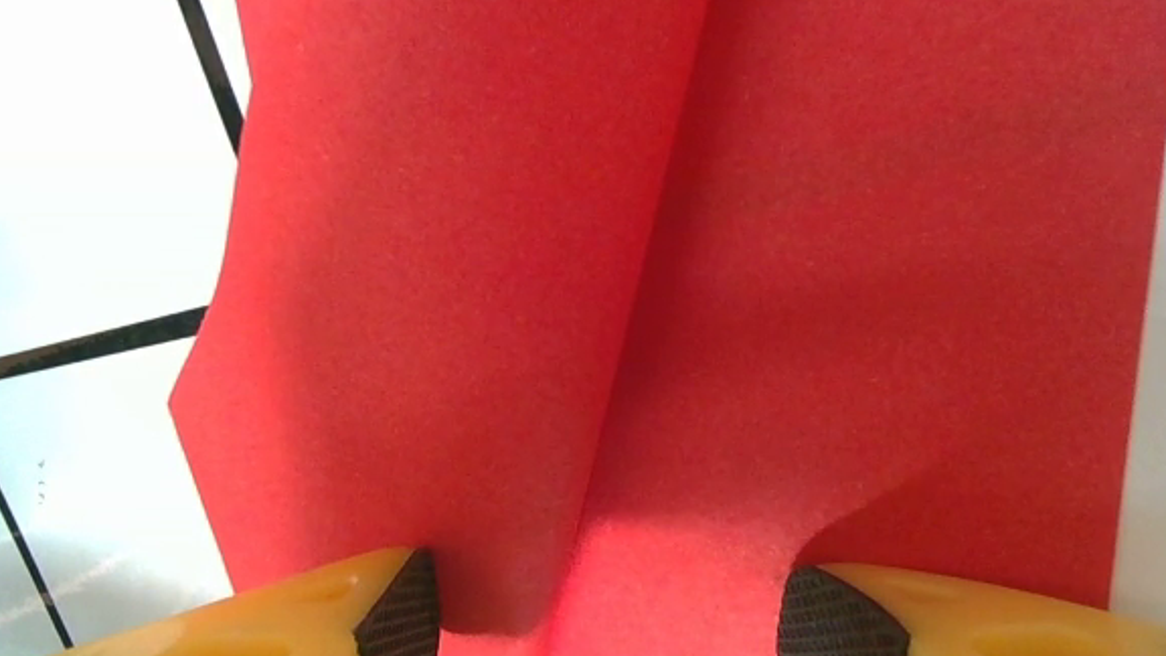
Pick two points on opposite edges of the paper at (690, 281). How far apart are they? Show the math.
Physical span: about 9.4 cm
Edges: (219, 281), (1146, 281)
Apparent span = 1146 - 219 = 927 px
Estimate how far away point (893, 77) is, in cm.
6.3
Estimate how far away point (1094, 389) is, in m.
0.06
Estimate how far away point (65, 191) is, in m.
0.11
